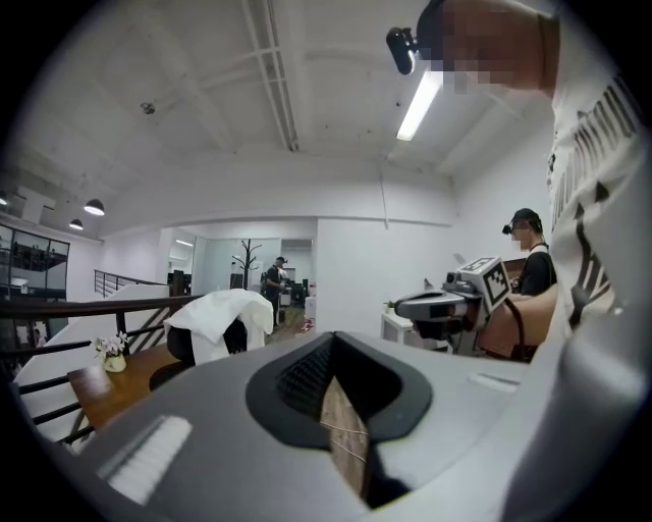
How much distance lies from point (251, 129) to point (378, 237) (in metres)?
2.756

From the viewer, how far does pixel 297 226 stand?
400.6 cm

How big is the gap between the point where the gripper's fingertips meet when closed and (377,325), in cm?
235.4

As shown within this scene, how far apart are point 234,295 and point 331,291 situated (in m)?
1.842

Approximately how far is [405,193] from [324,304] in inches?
86.38

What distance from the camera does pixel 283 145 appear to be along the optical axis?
2.206 m

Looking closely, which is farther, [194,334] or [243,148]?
[243,148]

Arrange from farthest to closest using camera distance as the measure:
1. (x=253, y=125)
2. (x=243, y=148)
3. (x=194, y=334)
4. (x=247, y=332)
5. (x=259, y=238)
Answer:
(x=259, y=238) → (x=243, y=148) → (x=253, y=125) → (x=247, y=332) → (x=194, y=334)

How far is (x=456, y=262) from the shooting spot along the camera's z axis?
2.215 meters

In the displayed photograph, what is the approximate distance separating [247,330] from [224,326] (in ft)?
0.359

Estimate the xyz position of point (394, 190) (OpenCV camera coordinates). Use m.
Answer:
(1.085, -1.124, 2.268)

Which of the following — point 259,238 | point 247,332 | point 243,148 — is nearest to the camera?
point 247,332

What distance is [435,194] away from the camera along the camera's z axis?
2.275 meters

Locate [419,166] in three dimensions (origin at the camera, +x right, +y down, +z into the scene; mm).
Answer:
(1615, -1641, 2254)

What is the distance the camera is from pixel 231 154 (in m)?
2.342

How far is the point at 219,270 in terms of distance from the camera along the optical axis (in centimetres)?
401.2

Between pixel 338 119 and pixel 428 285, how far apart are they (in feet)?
9.295

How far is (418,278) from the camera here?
2.195m

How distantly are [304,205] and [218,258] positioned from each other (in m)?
3.517

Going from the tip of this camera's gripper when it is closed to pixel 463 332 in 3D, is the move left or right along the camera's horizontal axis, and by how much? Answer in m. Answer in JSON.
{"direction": "right", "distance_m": 0.212}

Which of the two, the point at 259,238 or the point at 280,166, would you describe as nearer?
the point at 280,166

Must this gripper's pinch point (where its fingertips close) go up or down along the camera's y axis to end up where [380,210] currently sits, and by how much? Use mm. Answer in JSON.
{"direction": "up", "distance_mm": 802}

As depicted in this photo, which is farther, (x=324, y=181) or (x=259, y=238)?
(x=259, y=238)

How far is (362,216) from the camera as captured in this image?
223.1 centimetres

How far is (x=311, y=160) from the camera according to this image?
2314mm

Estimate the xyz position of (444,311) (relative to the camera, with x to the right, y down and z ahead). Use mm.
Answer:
(171, 77, 188)

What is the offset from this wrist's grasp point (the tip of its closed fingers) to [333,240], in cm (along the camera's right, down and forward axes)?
(7.5, -33.2, 211.2)
